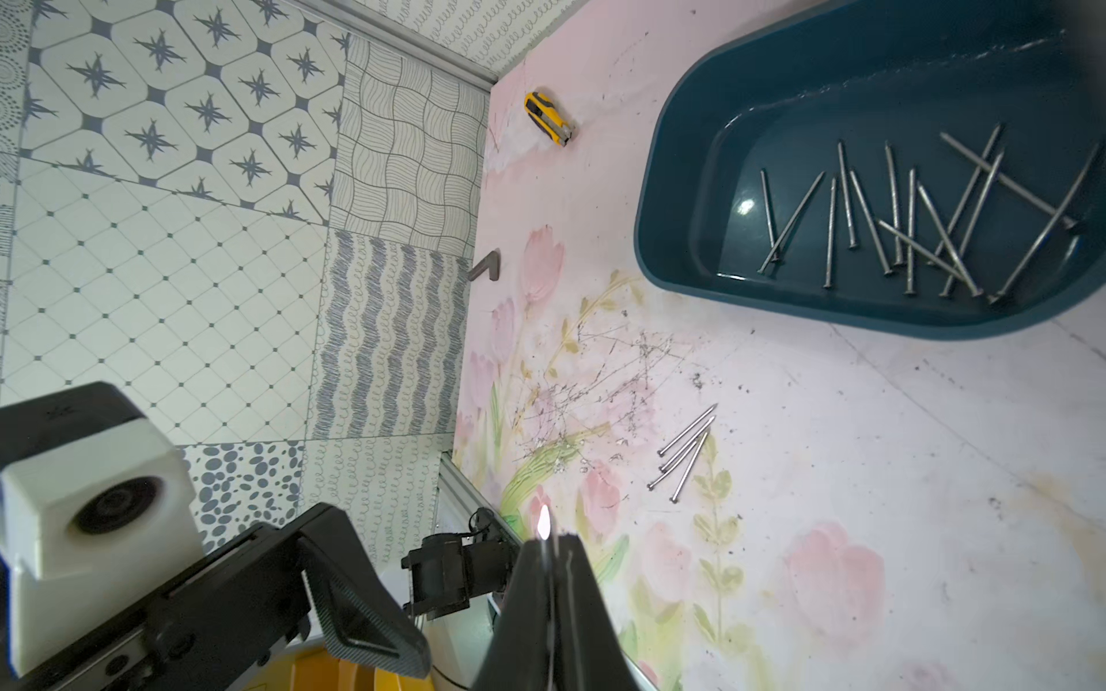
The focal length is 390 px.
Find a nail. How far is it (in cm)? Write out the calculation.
Location: (862, 200)
Opposite edges: (851, 169), (889, 275)
Apparent size = sqrt((889 - 851)^2 + (275 - 169)^2) = 113 px
Physical size: about 7.2 cm
Depth = focal length * physical size / apparent size = 390 * 7.2 / 113 = 24.8 cm
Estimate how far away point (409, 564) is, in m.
0.502
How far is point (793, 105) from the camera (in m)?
0.291
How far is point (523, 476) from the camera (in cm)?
56.8
